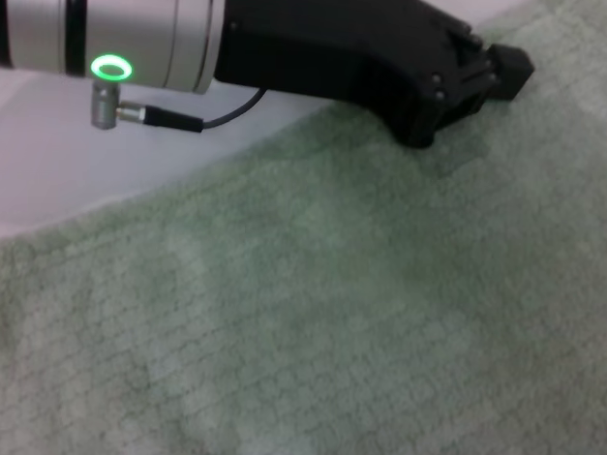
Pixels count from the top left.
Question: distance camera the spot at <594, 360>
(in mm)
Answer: Maybe 220 mm.

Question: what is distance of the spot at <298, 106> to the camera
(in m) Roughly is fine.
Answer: 0.29 m from the camera.

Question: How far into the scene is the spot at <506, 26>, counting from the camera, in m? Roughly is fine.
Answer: Depth: 0.29 m.

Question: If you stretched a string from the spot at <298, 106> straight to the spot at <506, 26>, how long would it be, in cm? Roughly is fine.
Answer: About 11 cm apart.

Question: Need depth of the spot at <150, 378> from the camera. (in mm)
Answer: I'd say 237 mm.

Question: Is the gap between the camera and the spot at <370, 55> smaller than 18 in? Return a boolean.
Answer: True

